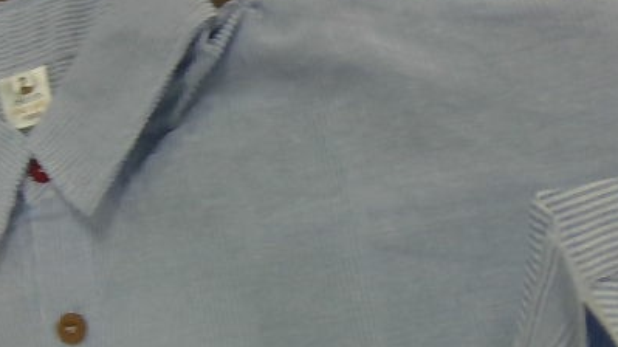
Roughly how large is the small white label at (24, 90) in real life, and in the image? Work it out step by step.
Physical size ≈ 2.4 cm
Edges: (20, 73), (34, 124)
Size in the image = √((34 - 20)² + (124 - 73)²) = 53 px
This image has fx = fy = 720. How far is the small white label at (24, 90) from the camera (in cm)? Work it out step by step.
Depth = focal length · physical size / size in the image = 720 · 2.4 / 53 = 32.6 cm
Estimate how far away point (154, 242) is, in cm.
29.6
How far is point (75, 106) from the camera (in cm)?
30.3
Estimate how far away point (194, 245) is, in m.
0.293
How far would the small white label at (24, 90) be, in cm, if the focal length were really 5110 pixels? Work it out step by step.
Depth = focal length · physical size / size in the image = 5110 · 2.4 / 53 = 231.4 cm
